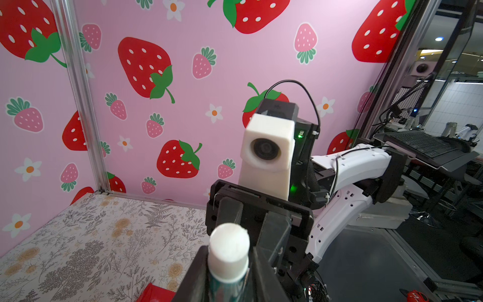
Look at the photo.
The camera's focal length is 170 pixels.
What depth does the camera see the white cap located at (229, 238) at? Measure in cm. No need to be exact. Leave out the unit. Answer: 7
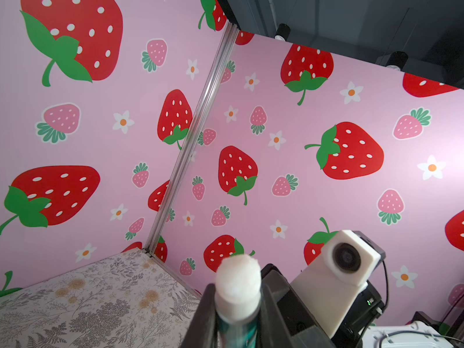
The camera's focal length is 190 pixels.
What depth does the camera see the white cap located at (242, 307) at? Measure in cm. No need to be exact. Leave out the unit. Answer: 7
